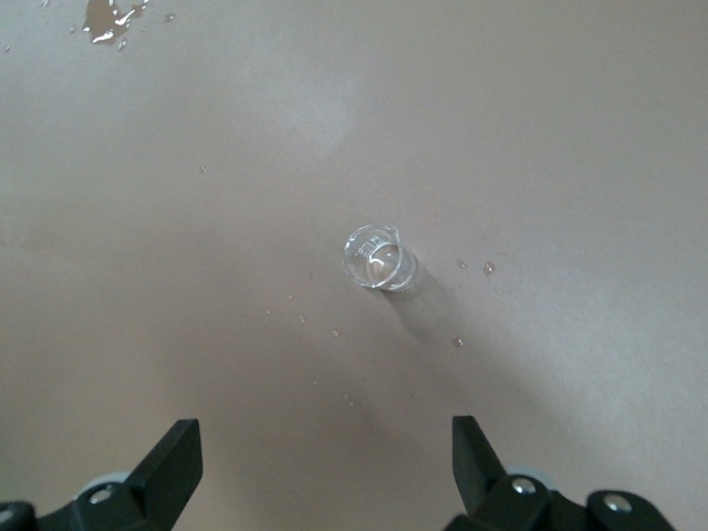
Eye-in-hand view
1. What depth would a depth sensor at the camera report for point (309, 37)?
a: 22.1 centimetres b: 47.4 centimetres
b
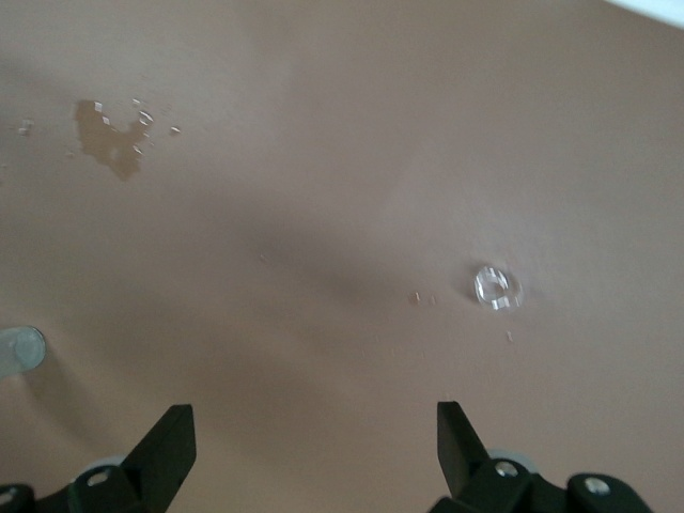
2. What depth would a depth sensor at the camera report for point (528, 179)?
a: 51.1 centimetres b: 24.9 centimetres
a
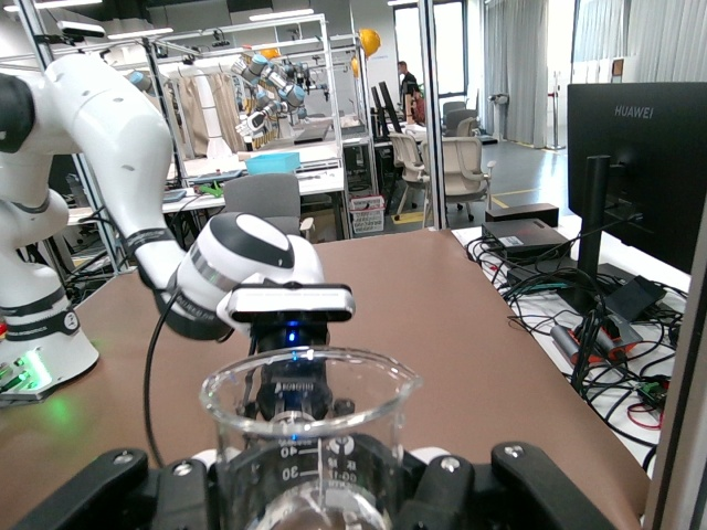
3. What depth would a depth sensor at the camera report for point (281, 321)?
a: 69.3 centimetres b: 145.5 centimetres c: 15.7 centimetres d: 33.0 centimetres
d
